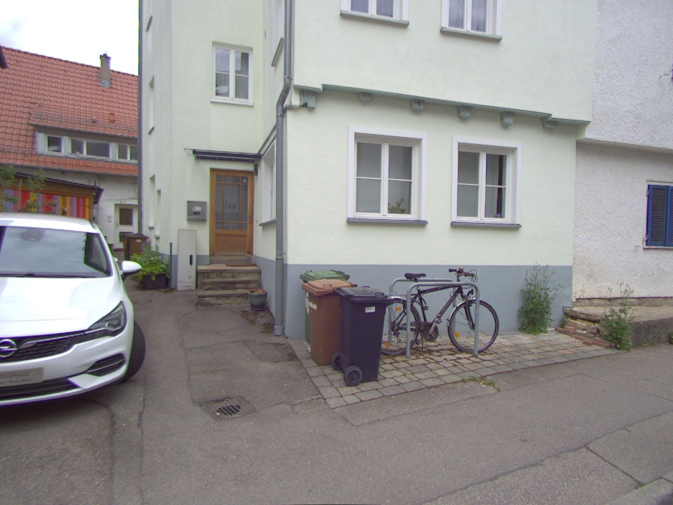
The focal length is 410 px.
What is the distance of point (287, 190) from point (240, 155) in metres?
3.67

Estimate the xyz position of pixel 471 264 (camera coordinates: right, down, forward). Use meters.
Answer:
(2.09, 0.17, 6.42)

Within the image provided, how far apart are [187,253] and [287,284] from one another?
11.4 feet

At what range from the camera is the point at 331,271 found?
5.41 m

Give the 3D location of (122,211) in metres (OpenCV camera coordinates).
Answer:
(-9.68, -1.78, 18.65)

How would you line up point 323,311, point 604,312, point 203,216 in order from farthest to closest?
point 203,216
point 604,312
point 323,311

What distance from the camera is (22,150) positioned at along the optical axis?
1640 cm

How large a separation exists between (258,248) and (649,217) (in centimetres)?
719

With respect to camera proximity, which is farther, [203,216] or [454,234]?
[203,216]

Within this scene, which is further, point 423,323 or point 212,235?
point 212,235

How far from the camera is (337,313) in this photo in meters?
4.45

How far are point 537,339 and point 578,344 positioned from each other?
1.77 feet

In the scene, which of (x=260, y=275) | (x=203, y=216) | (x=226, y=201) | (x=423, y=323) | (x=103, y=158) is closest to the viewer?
(x=423, y=323)

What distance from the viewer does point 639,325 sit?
20.5 ft

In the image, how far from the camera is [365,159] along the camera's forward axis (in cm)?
646

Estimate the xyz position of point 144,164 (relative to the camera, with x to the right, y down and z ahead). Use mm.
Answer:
(-5129, -2265, 11052)

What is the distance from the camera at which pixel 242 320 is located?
20.2 feet

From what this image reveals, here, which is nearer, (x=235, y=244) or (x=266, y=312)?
(x=266, y=312)

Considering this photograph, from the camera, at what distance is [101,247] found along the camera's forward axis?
4.43 m

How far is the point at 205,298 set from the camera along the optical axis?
23.0 ft

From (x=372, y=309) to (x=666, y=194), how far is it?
270 inches

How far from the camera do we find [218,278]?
24.8 ft

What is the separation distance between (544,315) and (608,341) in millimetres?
959
